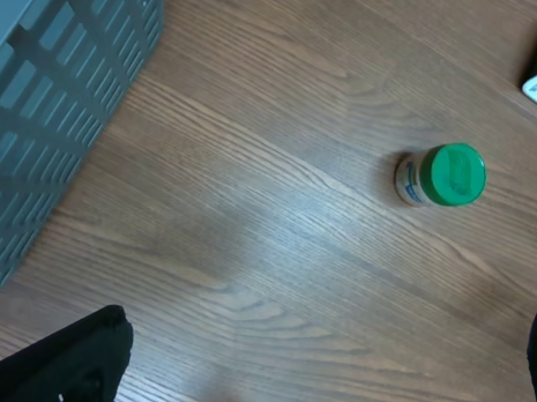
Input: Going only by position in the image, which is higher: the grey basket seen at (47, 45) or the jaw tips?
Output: the grey basket seen at (47, 45)
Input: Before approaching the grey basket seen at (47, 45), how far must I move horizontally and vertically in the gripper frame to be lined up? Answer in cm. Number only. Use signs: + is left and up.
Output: (13.5, 5.7)
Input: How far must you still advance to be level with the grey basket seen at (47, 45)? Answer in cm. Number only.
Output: 13.4
